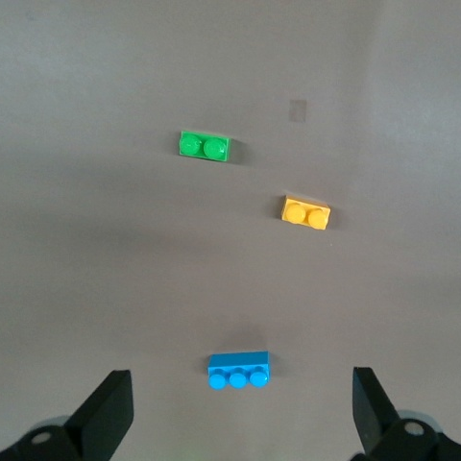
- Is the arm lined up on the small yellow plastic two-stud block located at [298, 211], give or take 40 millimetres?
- no
